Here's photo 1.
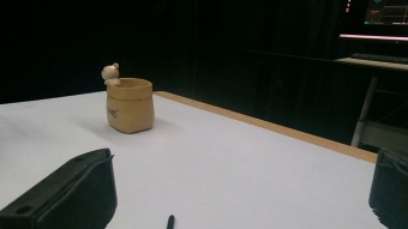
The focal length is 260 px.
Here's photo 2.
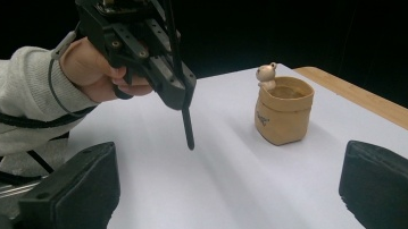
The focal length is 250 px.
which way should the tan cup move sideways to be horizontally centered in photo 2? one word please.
Left

